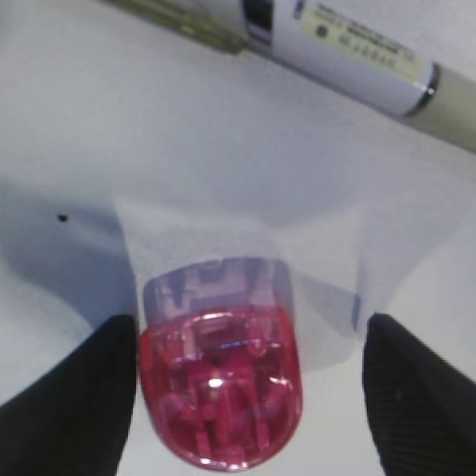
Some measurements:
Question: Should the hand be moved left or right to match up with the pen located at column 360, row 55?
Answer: Right.

